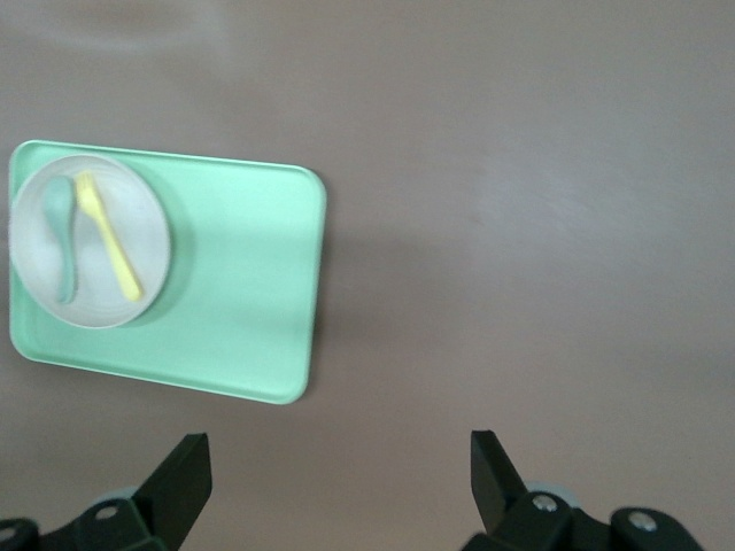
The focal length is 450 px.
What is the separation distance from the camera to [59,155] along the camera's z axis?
513 millimetres

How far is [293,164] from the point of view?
18.87 inches

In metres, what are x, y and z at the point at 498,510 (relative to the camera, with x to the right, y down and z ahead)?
(0.034, 0.061, 0.115)

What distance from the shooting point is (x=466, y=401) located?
1.580 feet

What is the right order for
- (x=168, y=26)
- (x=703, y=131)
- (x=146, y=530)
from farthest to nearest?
1. (x=168, y=26)
2. (x=703, y=131)
3. (x=146, y=530)

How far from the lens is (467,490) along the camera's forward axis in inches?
19.39

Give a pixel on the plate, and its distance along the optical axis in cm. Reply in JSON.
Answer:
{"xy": [40, 224], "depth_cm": 51.2}

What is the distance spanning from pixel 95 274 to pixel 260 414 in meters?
0.255

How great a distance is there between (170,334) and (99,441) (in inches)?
7.14

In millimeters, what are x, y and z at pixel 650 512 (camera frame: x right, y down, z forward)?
(61, 51, 96)

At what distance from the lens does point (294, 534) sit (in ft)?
1.743

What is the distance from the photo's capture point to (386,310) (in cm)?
48.3

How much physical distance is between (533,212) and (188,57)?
1.330 ft

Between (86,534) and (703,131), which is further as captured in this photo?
(703,131)

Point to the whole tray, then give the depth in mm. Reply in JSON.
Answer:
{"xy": [230, 299], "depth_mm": 505}

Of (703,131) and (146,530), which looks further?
(703,131)

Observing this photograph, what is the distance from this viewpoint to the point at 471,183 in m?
0.455

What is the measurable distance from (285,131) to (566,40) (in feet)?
0.967

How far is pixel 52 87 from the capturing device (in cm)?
51.0
